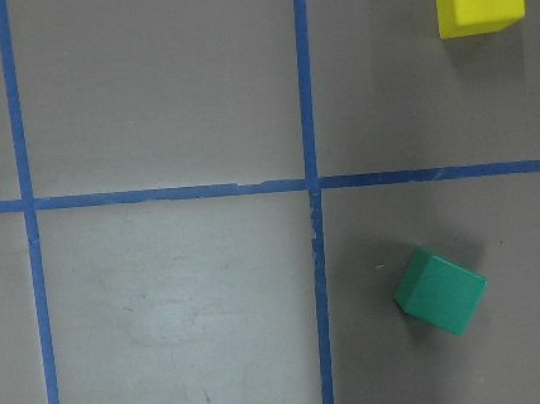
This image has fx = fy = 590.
(1) the green block broader than 3.5 centimetres
Solution: yes
